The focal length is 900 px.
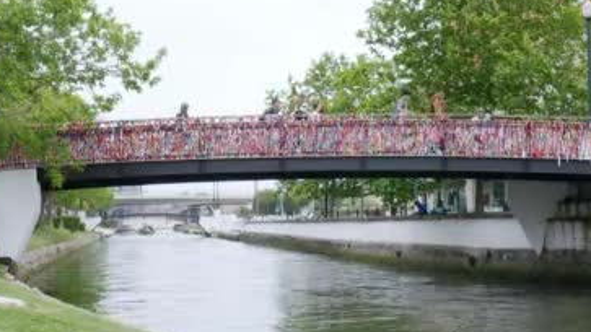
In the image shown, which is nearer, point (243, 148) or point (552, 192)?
point (243, 148)

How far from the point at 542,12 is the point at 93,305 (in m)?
22.5

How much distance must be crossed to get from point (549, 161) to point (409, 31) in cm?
1290

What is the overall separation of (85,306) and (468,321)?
461 inches

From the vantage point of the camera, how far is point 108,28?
1116 inches

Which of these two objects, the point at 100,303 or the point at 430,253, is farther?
the point at 430,253

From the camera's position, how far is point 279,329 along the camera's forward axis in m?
21.9

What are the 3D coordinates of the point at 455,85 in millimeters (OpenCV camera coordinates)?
(6971, -3528, 39107)

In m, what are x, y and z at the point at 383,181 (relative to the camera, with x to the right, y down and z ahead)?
(5.63, 0.99, 57.60)

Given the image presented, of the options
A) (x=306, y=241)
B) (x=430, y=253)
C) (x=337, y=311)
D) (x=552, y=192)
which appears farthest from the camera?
(x=306, y=241)

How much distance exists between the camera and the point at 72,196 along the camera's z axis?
79433 mm

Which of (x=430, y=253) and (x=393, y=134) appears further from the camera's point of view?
(x=430, y=253)

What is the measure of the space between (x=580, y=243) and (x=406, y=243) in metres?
19.7

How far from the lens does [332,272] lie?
4568 cm

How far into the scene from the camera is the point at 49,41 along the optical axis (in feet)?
91.2

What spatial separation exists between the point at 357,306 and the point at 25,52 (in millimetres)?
12360

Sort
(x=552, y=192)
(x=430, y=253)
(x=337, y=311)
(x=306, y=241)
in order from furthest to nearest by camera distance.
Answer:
(x=306, y=241) > (x=430, y=253) > (x=552, y=192) > (x=337, y=311)

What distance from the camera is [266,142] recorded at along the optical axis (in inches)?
1134

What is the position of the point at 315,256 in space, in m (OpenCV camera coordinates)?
(1.44, 6.60, 65.96)

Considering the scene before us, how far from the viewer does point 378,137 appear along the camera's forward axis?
29079 mm

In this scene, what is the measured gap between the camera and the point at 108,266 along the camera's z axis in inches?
2163

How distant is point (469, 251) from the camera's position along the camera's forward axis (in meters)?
42.4

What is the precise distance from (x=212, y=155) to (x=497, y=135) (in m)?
9.21
